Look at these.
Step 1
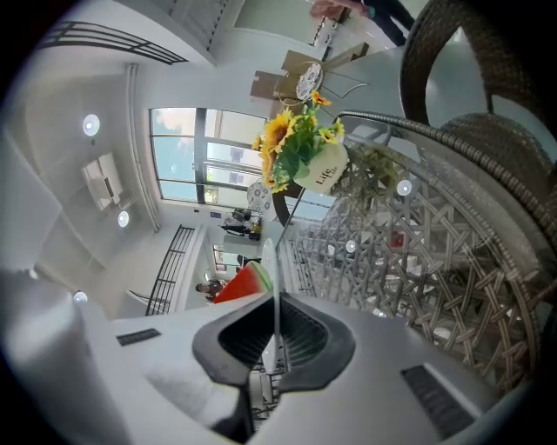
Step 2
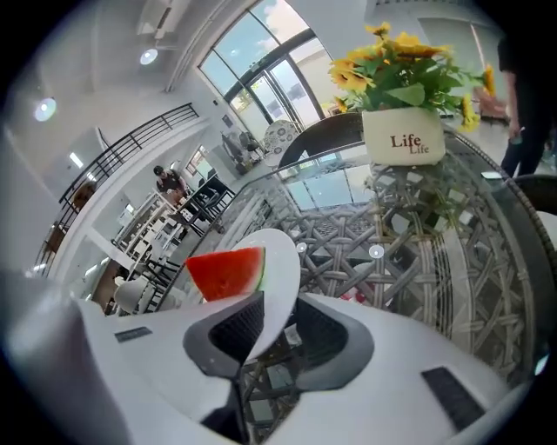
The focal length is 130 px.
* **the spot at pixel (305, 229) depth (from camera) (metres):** 0.19
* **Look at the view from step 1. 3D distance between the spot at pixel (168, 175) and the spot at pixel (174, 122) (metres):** 1.76
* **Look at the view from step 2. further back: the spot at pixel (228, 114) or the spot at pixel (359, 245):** spot at pixel (228, 114)
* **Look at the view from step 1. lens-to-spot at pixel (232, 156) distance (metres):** 3.59
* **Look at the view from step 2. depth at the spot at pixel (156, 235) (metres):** 2.47
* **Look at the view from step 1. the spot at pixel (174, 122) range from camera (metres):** 2.52
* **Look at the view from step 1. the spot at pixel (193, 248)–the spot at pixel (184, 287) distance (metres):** 1.40
